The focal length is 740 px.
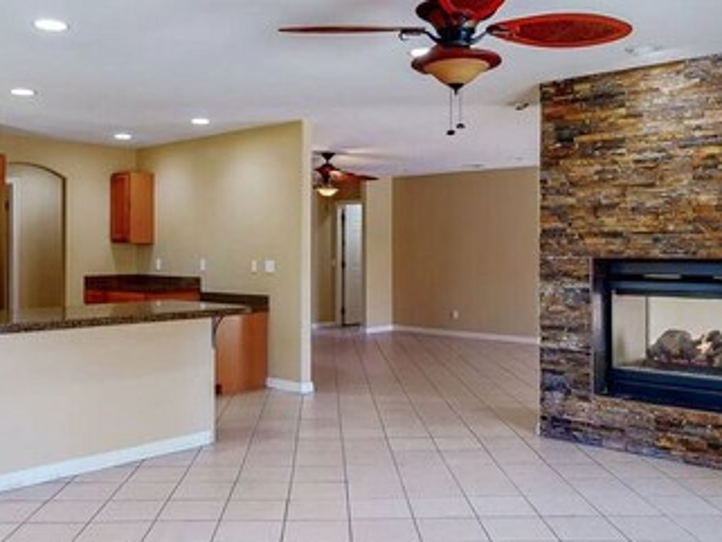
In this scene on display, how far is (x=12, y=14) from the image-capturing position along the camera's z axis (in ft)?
11.5

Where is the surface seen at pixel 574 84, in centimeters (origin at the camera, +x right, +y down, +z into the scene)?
(144, -127, 504)

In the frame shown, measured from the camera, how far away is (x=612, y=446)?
498 centimetres

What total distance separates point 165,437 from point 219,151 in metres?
3.42

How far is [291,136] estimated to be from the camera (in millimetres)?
6529

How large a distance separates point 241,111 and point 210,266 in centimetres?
195

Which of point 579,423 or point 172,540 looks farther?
point 579,423

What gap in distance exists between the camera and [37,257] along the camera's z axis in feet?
27.9

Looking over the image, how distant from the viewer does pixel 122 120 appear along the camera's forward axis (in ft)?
20.9

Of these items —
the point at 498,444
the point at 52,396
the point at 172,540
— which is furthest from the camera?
the point at 498,444

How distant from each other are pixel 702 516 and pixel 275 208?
4.19 metres

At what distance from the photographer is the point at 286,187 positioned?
6582mm

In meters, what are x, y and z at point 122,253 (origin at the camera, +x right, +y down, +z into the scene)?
(-2.70, -0.21, 8.20)

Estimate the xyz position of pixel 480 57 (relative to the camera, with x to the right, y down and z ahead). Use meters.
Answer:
(0.46, -0.84, 2.88)

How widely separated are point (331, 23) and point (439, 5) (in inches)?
36.1

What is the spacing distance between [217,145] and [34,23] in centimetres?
359

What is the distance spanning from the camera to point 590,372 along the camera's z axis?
504cm

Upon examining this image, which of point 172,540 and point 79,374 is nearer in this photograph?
point 172,540

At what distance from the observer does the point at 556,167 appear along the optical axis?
5.15 m

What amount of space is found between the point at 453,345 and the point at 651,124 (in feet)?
18.5

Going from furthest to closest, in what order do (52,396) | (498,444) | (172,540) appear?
(498,444)
(52,396)
(172,540)

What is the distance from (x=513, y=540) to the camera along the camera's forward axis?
3.40m

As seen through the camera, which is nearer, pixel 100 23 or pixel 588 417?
pixel 100 23
